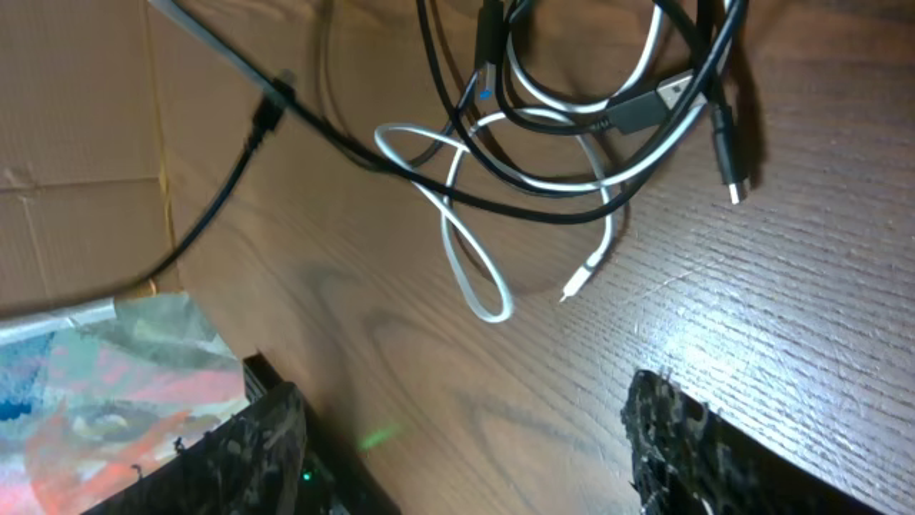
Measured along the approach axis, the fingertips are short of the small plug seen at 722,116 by 3.4in.
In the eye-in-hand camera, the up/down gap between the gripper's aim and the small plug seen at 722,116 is 1.9in up.
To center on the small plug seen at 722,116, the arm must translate right.
